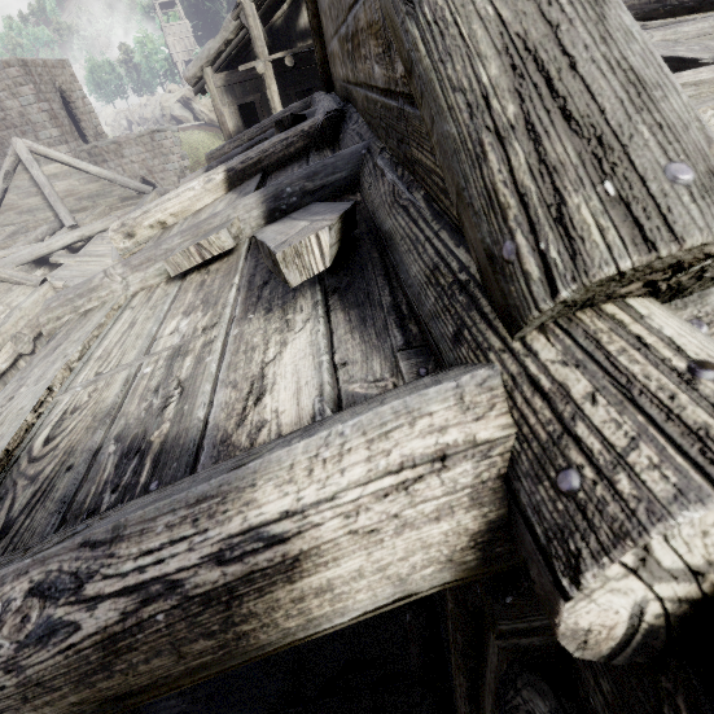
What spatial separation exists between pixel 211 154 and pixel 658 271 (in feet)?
29.0

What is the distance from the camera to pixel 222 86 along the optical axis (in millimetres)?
16685

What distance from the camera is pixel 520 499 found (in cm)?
62

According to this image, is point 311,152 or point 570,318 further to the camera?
point 311,152

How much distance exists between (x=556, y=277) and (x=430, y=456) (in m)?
0.35

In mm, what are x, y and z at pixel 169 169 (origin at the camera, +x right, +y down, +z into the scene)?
(-11890, -11946, 27300)

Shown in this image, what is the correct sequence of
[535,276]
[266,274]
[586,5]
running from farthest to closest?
[266,274], [586,5], [535,276]

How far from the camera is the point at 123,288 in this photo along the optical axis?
8.88 ft

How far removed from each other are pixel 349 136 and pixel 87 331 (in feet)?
7.15

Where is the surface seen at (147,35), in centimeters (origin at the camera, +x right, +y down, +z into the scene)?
(-3789, -5831, 7848)

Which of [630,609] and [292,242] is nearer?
[630,609]

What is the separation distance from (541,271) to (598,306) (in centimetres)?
12

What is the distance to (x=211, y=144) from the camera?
127 feet

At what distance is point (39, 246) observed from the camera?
49.1 ft

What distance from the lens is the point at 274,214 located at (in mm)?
2576

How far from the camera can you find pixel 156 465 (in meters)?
1.21

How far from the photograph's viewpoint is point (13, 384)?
216 cm

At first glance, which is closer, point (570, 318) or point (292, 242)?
point (570, 318)

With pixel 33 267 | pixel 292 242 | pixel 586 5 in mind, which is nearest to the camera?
pixel 586 5

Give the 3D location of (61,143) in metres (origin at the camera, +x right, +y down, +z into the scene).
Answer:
(-17.05, -12.37, 25.19)

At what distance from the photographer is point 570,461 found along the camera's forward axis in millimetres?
545

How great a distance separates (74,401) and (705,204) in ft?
6.91

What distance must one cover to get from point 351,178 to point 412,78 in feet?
4.98
